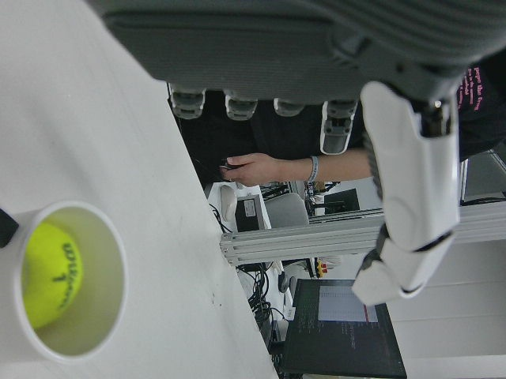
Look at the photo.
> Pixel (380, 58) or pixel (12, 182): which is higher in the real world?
Pixel (380, 58)
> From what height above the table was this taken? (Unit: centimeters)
25.0 cm
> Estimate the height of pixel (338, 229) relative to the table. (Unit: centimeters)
23.1 cm
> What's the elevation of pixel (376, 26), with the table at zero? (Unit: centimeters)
25.9 cm
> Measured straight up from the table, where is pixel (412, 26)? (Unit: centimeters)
26.4 cm
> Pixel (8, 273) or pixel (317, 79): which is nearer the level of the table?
Pixel (8, 273)
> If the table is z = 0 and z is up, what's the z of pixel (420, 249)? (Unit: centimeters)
26.7 cm
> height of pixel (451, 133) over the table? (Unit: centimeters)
27.4 cm
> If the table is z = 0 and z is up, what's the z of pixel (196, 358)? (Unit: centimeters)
0.0 cm
